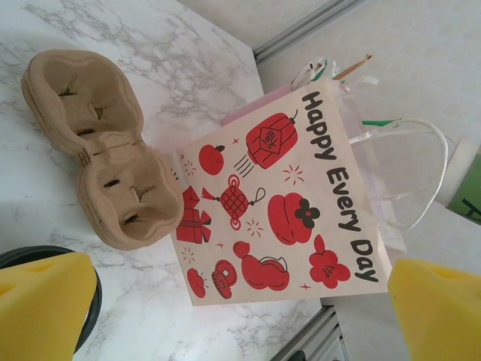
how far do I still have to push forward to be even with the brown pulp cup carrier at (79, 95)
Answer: About 10.4 inches, forward only.
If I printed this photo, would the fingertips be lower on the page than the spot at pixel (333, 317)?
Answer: No.
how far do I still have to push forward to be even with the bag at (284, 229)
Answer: About 7.1 inches, forward only.
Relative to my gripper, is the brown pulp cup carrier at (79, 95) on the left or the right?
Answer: Left, no doubt.
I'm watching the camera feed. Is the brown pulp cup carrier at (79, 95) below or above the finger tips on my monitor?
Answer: The brown pulp cup carrier at (79, 95) appears above the finger tips in the frame.
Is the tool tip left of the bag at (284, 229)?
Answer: Yes
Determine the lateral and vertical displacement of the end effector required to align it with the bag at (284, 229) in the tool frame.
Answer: Move the gripper 1.7 inches right and 5.1 inches down.
